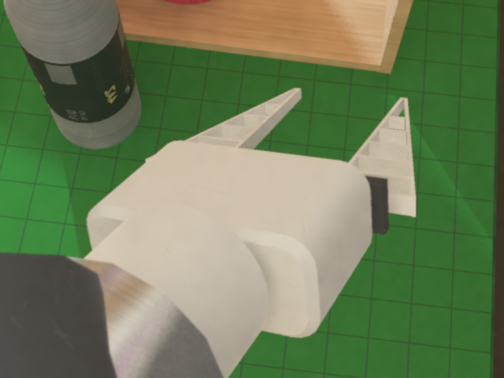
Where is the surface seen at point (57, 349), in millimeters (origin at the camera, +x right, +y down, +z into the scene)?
(-45, 37, 201)

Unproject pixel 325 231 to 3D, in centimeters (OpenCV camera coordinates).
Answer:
(2.5, 1.4, 29.2)

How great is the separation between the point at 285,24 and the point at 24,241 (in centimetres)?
23.7

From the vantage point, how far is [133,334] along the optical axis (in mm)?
229

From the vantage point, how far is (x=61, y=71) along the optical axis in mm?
498

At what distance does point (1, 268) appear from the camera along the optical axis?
0.201m

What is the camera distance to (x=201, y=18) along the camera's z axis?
626 mm

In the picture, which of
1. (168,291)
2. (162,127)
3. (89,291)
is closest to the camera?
(89,291)

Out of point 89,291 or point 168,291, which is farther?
point 168,291

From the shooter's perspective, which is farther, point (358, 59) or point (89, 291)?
point (358, 59)

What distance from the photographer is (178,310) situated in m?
0.243

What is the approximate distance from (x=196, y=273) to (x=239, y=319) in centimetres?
2.2

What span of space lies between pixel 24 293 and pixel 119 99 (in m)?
0.360

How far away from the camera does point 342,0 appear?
632 millimetres

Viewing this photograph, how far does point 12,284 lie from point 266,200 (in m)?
0.121

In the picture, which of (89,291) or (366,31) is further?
(366,31)

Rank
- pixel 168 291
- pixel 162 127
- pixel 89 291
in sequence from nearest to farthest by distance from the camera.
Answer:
pixel 89 291 → pixel 168 291 → pixel 162 127

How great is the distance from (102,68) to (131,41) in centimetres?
12.5

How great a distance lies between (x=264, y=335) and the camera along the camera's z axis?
54.9 cm

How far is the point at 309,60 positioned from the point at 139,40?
123 millimetres

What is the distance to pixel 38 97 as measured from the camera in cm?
61.1

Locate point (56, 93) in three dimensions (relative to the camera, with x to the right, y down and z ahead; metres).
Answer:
(-0.118, -0.058, 0.526)

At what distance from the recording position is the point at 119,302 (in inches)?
9.28
